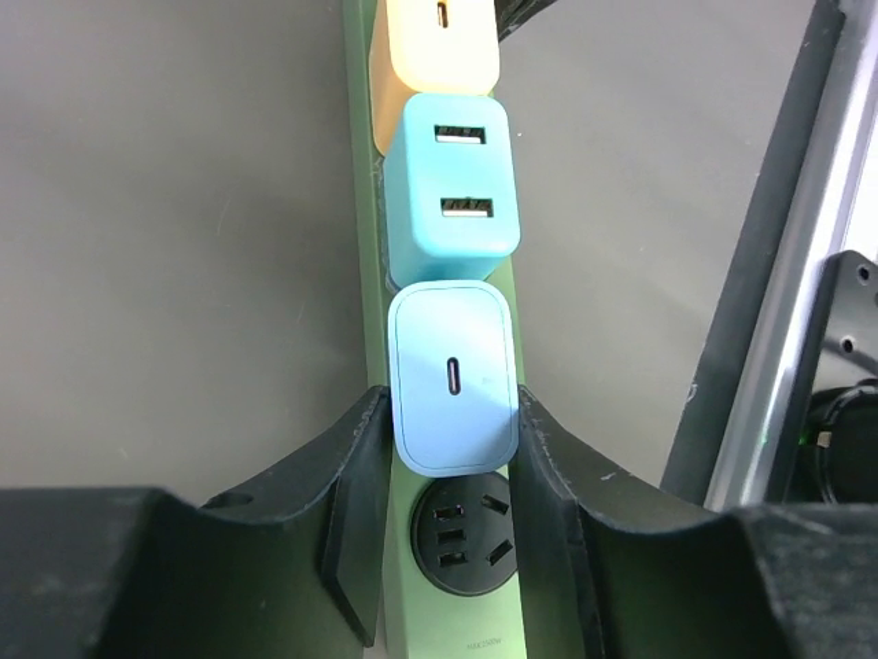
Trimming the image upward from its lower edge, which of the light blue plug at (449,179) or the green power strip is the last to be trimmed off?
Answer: The light blue plug
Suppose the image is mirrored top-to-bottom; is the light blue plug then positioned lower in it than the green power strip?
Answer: Yes
